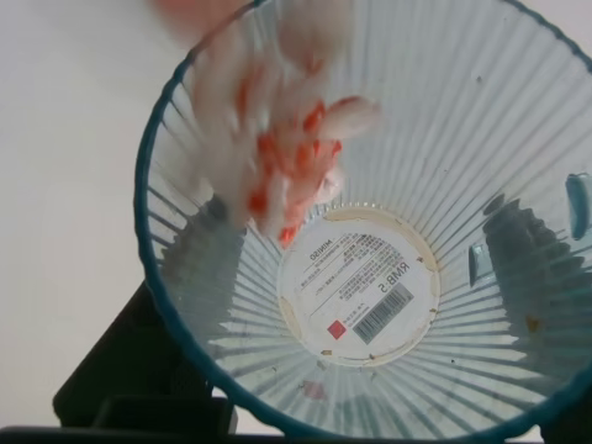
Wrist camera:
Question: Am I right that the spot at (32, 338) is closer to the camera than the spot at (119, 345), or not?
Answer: No

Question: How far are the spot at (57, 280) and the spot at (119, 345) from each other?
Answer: 0.321m

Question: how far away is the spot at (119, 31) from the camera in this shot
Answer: 0.238m

